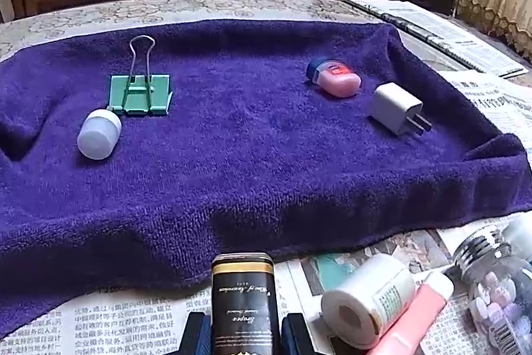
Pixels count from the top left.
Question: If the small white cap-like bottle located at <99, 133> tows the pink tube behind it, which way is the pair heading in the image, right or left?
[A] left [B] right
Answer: [A] left

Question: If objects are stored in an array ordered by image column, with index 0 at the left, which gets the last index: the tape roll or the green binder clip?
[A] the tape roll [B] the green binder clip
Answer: [A] the tape roll

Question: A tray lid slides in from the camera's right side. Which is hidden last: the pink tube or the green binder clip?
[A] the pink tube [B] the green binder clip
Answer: [B] the green binder clip

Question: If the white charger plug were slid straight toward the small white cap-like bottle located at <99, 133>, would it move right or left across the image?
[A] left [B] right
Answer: [A] left

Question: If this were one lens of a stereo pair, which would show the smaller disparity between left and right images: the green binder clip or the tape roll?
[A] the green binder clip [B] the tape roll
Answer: [A] the green binder clip

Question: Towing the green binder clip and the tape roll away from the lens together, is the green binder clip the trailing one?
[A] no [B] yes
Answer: [A] no

